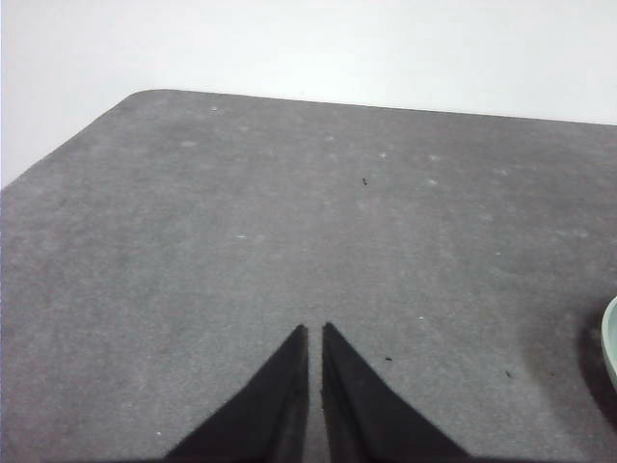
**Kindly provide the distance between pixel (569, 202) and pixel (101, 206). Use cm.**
46.7 cm

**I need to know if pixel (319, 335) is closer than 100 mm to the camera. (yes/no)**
No

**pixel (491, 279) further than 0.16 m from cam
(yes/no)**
Yes

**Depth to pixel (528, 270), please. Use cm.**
35.8 cm

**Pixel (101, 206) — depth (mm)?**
392 mm

